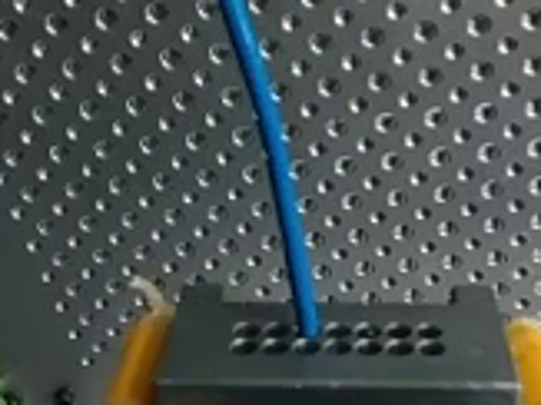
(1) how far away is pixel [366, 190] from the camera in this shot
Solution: 42.7 centimetres
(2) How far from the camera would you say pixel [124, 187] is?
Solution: 44.4 centimetres
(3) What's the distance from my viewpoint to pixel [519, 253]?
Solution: 44.1 centimetres
